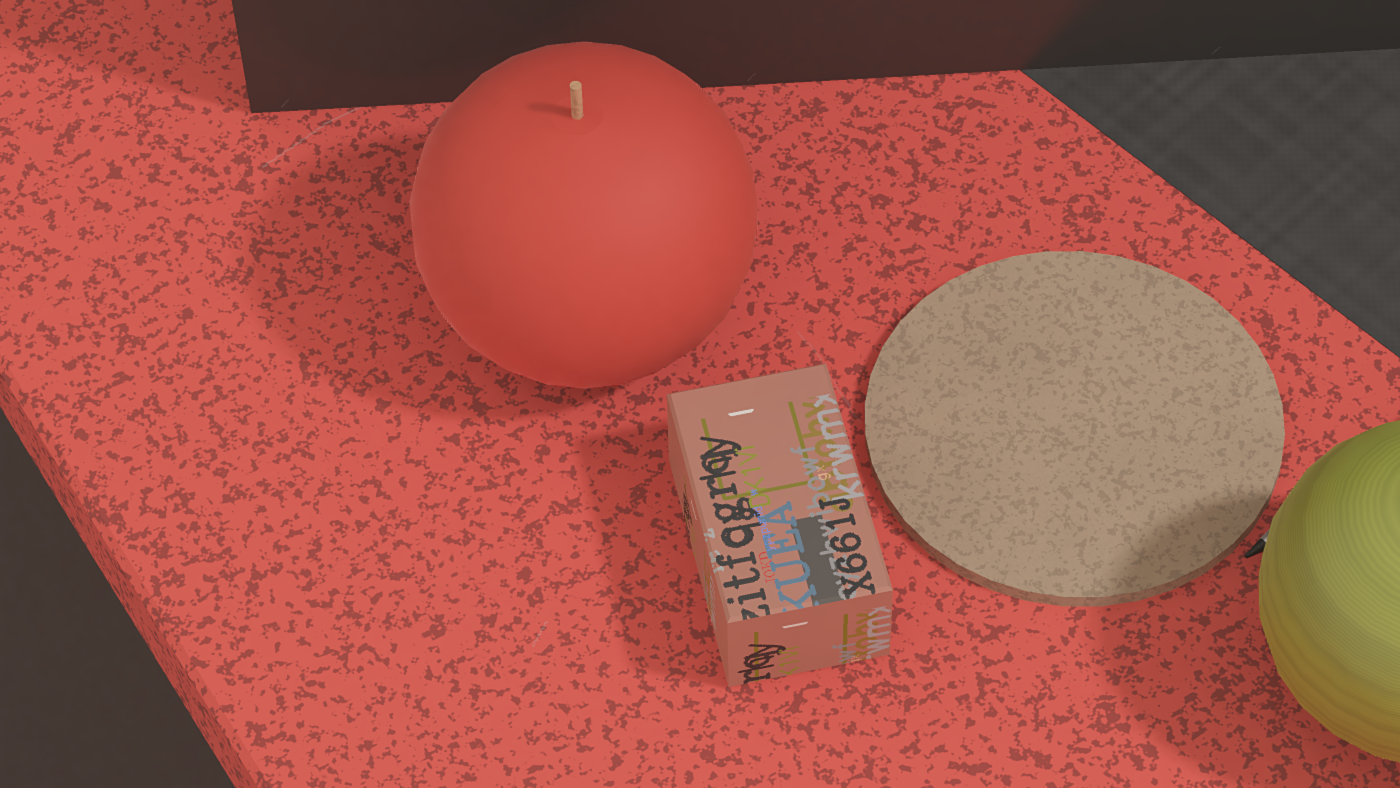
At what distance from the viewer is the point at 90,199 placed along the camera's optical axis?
3.089ft

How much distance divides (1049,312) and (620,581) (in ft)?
0.392

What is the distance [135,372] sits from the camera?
2.996ft

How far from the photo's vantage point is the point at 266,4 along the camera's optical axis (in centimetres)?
92.3

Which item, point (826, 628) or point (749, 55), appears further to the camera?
point (749, 55)

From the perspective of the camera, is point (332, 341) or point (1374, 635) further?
point (332, 341)

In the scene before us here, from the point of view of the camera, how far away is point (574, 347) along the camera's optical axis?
867 millimetres

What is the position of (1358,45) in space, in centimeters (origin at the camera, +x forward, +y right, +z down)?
(95.9, 15.8, -8.4)

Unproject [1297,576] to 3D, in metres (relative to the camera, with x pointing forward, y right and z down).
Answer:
(0.817, 0.122, 0.037)

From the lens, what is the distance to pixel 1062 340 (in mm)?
909

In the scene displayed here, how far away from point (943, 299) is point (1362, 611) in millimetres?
151

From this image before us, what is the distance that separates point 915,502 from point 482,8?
157 mm

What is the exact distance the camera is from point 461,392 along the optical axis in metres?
0.908

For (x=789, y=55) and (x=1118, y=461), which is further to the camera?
(x=789, y=55)

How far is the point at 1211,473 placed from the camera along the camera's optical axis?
0.888 meters

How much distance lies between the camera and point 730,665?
855 mm

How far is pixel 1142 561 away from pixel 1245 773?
0.054 m
